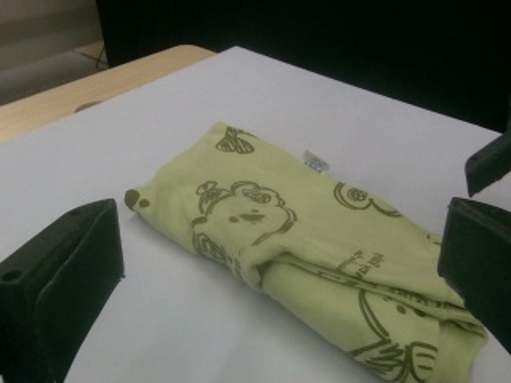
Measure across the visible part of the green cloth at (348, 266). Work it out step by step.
True size ≈ 22.1 cm
Opposite edges: (180, 156), (476, 350)
Size in the image = √((476 − 180)² + (350 − 156)²) = 354 px
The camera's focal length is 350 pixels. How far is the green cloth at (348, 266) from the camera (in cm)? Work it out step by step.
Distance = focal length × true size ÷ size in the image = 350 × 22.1 ÷ 354 = 21.9 cm
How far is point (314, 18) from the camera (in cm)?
82.3
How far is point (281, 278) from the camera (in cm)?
19.0
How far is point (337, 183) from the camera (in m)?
0.269
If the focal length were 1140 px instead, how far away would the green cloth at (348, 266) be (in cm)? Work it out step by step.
Distance = focal length × true size ÷ size in the image = 1140 × 22.1 ÷ 354 = 71.2 cm
